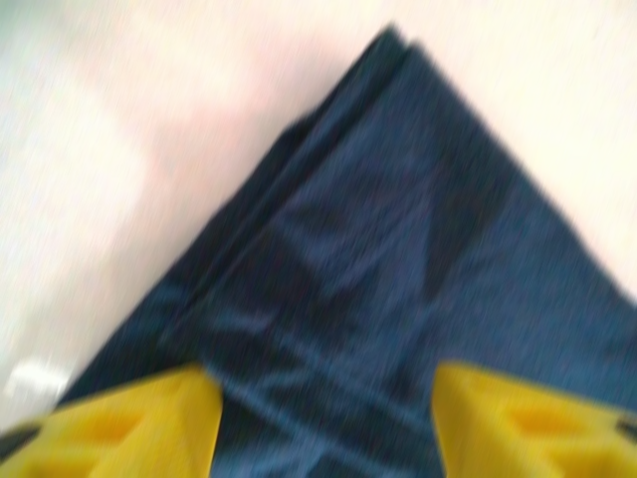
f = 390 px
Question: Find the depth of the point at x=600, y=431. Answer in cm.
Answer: I'd say 6.1 cm.

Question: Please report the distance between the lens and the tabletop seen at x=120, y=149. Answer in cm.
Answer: I'd say 8.7 cm.

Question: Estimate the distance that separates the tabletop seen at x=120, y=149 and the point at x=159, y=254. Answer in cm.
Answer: Looks like 2.5 cm.

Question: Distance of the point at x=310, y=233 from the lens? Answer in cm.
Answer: Maybe 9.8 cm.

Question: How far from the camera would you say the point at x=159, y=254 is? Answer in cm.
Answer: The point at x=159, y=254 sits about 9.4 cm away.

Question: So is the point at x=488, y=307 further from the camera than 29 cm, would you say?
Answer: no

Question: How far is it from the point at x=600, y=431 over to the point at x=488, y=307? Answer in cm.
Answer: Around 5.9 cm.

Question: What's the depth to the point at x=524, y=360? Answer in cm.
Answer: 12.7 cm or so.

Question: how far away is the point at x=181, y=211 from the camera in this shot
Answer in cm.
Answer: 9.3 cm.

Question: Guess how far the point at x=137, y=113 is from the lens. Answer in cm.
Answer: About 8.7 cm from the camera.

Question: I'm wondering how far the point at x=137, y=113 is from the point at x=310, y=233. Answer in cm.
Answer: I get 4.8 cm.

